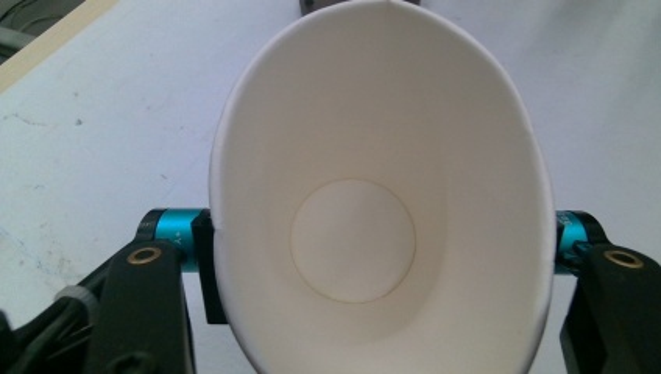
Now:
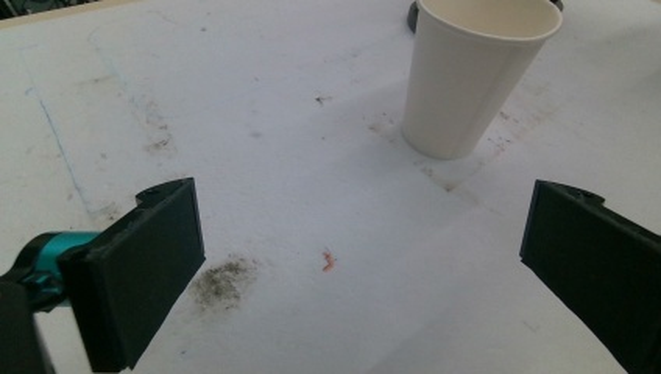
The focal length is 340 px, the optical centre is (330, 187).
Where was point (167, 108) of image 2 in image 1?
[82, 259]
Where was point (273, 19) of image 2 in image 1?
[153, 73]
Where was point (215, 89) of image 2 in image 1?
[125, 210]
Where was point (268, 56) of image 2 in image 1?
[166, 136]
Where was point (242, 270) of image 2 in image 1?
out of view
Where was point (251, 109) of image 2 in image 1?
hidden
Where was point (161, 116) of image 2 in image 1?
[80, 273]
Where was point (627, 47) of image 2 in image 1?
out of view
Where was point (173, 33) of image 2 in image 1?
[48, 142]
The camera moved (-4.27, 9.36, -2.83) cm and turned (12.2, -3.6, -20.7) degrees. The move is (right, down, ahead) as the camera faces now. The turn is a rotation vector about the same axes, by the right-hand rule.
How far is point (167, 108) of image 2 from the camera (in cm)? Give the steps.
In image 1: (82, 259)
Lens distortion: small
Corrected for the turn = (82, 259) rotated by (-12.2, 3.6, 20.7) degrees = (82, 241)
Disparity in y = 241 - 108 = 133 px
Pixels from centre = 241 - 187 = 54 px
Depth = (focal length * move down - pixels from centre * move ahead) / disparity = (340 * 9.36 - 54 * (-2.83)) / 133 = (3182.4 - (-152.82)) / 133 = 3335.22 / 133 = 25.1 cm
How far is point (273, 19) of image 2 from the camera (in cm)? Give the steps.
In image 1: (153, 73)
Lens distortion: small
Corrected for the turn = (153, 73) rotated by (-12.2, 3.6, 20.7) degrees = (223, 104)
Disparity in y = 104 - 19 = 85 px
Pixels from centre = 104 - 187 = -83 px
Depth = (focal length * move down - pixels from centre * move ahead) / disparity = (340 * 9.36 - (-83) * (-2.83)) / 85 = (3182.4 - 234.89) / 85 = 2947.51 / 85 = 34.7 cm
